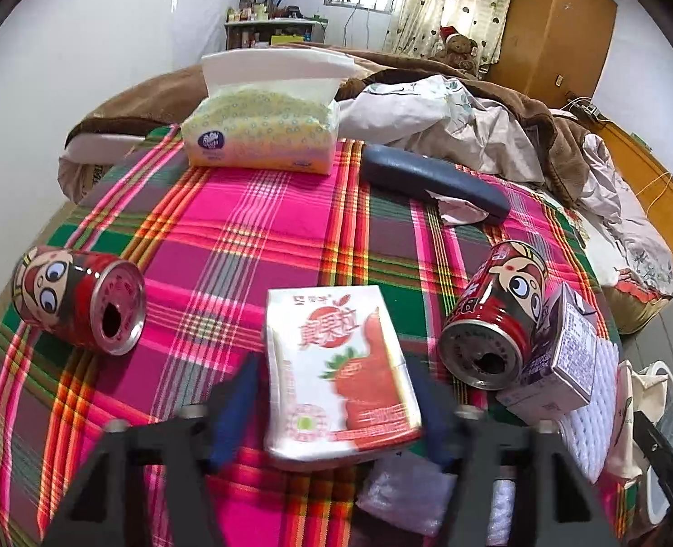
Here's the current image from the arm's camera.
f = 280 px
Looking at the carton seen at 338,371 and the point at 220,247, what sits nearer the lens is the carton seen at 338,371.
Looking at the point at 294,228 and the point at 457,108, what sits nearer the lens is the point at 294,228.
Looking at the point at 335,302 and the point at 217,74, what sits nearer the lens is the point at 335,302.
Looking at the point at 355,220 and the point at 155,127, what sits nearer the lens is the point at 355,220.
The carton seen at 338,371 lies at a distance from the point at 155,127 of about 18.2 inches.
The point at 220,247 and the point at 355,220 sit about 3.8 inches from each other.
